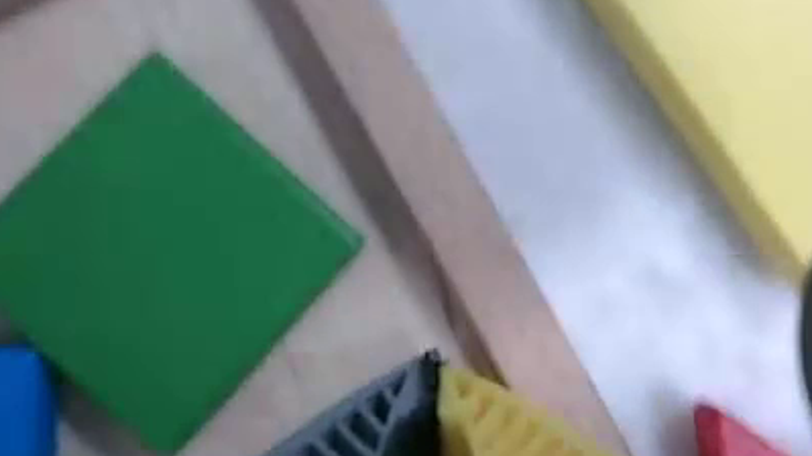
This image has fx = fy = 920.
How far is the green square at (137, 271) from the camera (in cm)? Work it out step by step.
True span ~ 3.6 cm
Opposite edges: (55, 362), (255, 142)
Span in pixels = sqrt((255 - 55)**2 + (362 - 142)**2) = 297 px
Distance from the camera = focal length * true span / span in pixels = 920 * 3.6 / 297 = 11.2 cm
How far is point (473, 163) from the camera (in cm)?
13.1
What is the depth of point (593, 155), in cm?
13.4
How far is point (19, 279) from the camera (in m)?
0.113
